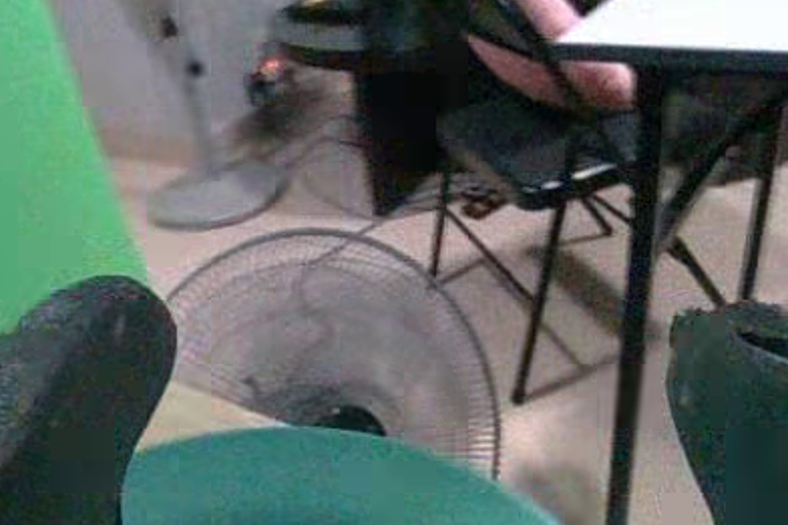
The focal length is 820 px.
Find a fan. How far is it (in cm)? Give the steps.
Location: (324, 328)
Edge pixels: (176, 290), (489, 372)
Span in the image = sqrt((489 - 176)^2 + (372 - 290)^2) = 324 px
True span ≈ 33.3 cm
Distance = focal length * true span / span in the image = 820 * 33.3 / 324 = 84.3 cm
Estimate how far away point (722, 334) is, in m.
0.090
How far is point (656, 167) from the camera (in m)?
0.731
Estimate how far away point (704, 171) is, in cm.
81.2
